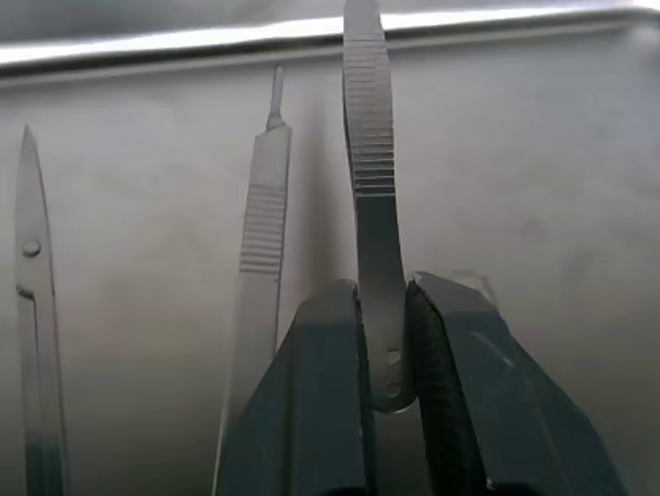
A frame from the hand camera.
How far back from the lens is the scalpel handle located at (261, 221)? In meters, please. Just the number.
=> 0.141
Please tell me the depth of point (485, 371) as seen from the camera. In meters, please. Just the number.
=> 0.071
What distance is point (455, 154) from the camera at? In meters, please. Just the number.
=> 0.162
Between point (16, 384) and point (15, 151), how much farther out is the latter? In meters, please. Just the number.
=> 0.027
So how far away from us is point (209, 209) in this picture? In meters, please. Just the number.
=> 0.141
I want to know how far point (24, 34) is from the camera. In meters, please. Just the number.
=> 0.147
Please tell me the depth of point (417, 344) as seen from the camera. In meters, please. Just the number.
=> 0.090
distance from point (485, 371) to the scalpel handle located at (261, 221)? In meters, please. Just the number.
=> 0.080
